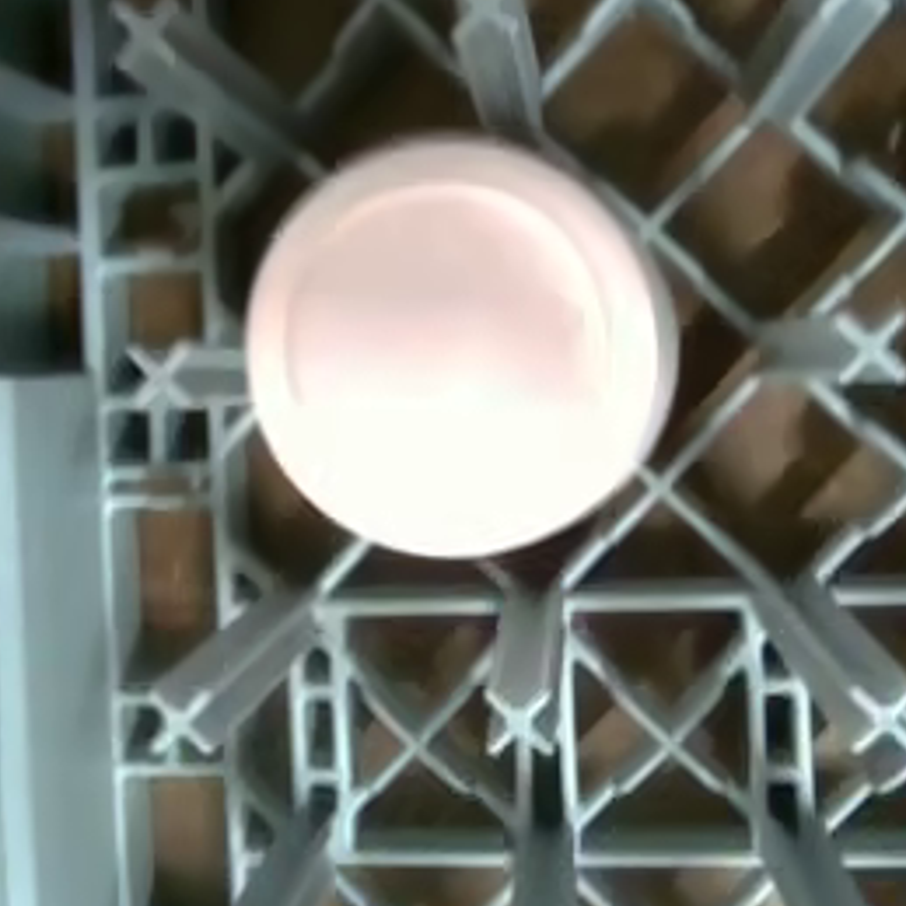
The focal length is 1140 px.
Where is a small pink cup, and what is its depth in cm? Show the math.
Location: (459, 316)
Edge pixels: (304, 199), (603, 498)
Size in pixels = √((603 − 304)² + (498 − 199)²) = 423 px
Actual size ≈ 5.8 cm
Distance = focal length × actual size / size in pixels = 1140 × 5.8 / 423 = 15.6 cm
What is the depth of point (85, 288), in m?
0.255
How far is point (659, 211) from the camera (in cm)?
23.6
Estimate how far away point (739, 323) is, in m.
0.239
